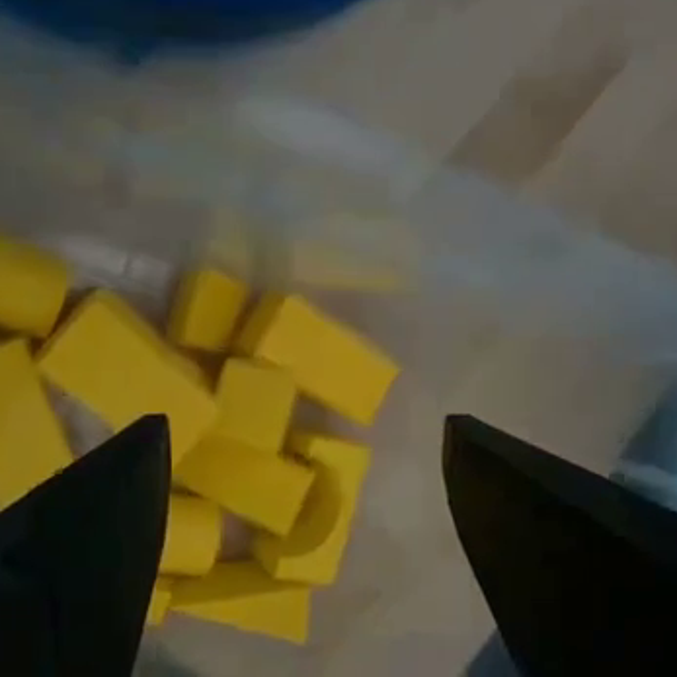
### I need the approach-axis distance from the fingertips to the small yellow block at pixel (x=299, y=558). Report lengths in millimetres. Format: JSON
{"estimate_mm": 114}

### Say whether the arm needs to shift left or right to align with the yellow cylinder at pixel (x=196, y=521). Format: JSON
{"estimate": "left"}

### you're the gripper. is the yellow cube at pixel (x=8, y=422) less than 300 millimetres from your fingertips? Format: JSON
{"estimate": true}

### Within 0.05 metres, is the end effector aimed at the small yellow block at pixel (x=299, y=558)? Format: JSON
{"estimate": false}

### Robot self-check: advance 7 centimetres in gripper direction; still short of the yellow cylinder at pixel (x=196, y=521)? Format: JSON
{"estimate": true}

